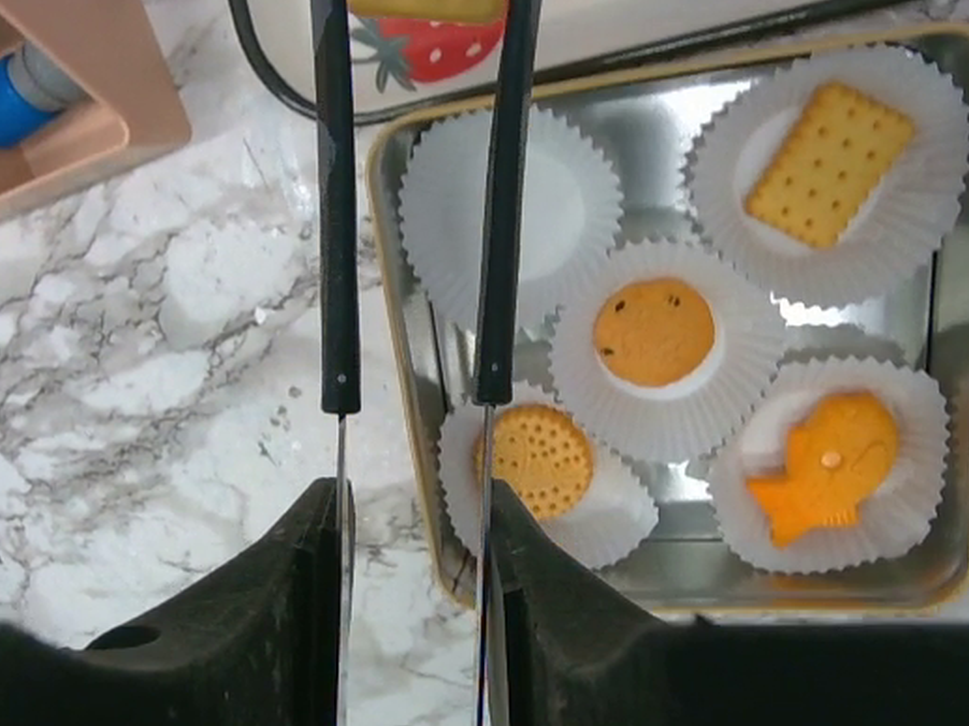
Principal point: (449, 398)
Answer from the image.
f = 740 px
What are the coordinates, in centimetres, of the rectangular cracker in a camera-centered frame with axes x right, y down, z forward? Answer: (12.4, -8.5, 23.7)
